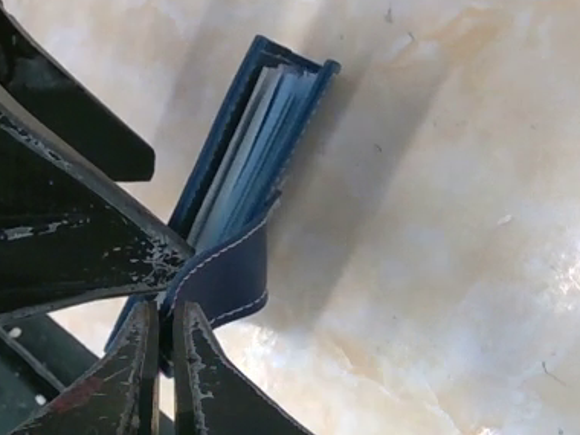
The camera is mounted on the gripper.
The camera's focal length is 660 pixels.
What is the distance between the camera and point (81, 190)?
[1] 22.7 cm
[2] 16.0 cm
[2] 16.0 cm
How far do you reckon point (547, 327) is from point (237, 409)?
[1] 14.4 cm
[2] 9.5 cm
[1] 14.4 cm
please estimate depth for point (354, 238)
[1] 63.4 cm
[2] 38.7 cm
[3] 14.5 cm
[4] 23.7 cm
[4] 23.7 cm
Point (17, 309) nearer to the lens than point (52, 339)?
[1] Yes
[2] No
[1] Yes
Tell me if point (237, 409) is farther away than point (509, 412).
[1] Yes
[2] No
[2] No
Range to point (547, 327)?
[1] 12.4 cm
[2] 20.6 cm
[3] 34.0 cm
[2] 20.6 cm
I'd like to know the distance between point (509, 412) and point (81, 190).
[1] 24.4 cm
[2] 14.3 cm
[2] 14.3 cm
